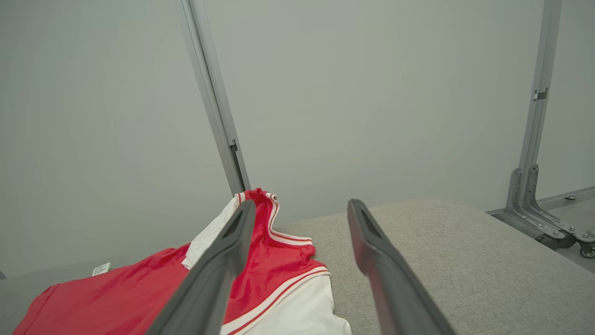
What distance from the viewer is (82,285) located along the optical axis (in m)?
0.344

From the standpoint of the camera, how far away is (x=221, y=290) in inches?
2.76

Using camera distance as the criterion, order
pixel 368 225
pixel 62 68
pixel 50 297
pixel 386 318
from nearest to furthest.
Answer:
pixel 386 318 < pixel 368 225 < pixel 50 297 < pixel 62 68

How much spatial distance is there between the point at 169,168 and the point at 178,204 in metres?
0.127

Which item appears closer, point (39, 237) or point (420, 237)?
point (420, 237)

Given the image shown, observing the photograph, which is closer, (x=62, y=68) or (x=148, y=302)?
(x=148, y=302)

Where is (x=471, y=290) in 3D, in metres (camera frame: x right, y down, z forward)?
(0.192, 0.135, 0.241)

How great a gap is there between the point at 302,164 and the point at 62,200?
795 mm

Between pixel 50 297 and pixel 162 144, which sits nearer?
pixel 50 297

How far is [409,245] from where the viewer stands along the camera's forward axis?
32.4 cm

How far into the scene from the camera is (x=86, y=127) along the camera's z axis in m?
0.664

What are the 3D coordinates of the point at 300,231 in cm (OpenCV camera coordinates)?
(1.0, 11.7, 41.6)

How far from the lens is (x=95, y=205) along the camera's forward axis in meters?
0.735

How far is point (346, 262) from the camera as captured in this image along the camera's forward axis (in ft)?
1.020

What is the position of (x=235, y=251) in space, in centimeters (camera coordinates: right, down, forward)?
(-2.1, 3.0, 8.2)

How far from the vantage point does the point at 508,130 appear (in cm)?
74.8

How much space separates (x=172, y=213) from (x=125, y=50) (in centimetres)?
50.0

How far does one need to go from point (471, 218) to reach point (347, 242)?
21.5cm

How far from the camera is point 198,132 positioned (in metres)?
0.696

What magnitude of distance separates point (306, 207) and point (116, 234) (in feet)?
2.157

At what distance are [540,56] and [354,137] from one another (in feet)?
2.144

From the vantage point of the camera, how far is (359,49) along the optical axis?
65.2cm

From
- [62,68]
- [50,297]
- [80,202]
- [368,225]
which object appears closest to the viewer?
[368,225]
